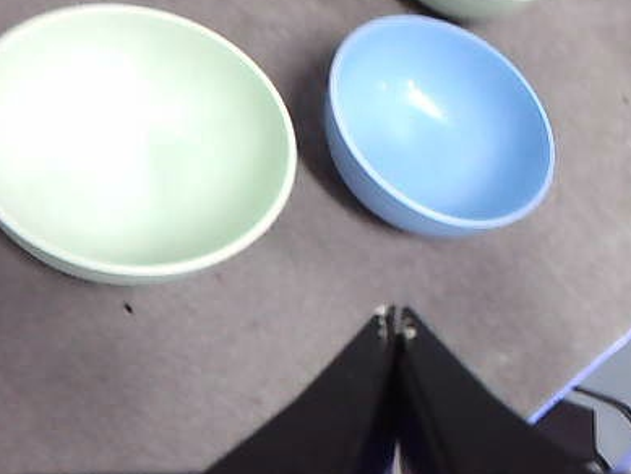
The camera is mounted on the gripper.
Tell me the distance from the camera to the surface at x=508, y=4. (in mm) -> 485
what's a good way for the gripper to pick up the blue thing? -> pinch it gently by the rim, with one finger inside and one outside, and keep it level as you lift.
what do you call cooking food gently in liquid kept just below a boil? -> simmering
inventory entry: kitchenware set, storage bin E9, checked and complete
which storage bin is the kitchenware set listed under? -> it's listed under bin E9.
Determine whether the surface at x=628, y=249 or the surface at x=339, y=283 is closer to the camera. -> surface at x=339, y=283
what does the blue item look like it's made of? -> it looks like smooth, shiny plastic.
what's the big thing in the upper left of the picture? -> it's a pale green bowl.
Compute the depth of the blue bowl seen at x=440, y=125 in camera coordinates. (in mm) -> 454
